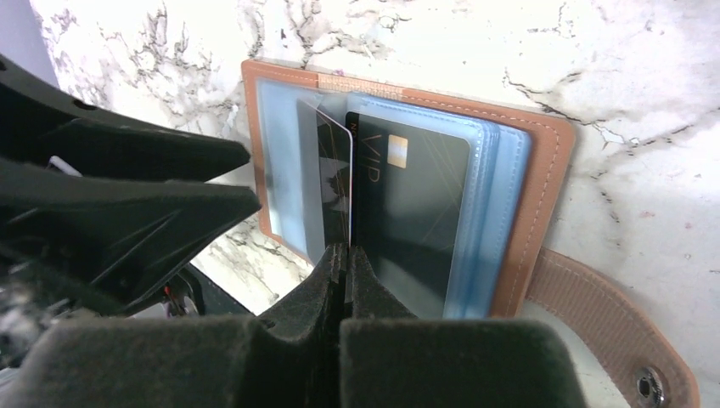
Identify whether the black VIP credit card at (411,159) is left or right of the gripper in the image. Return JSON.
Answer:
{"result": "right"}
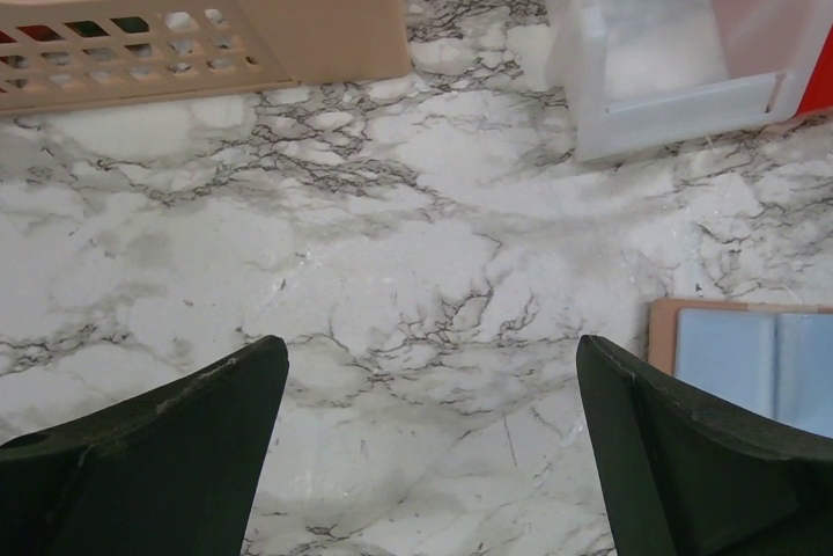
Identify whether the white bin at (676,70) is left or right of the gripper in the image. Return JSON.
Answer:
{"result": "right"}
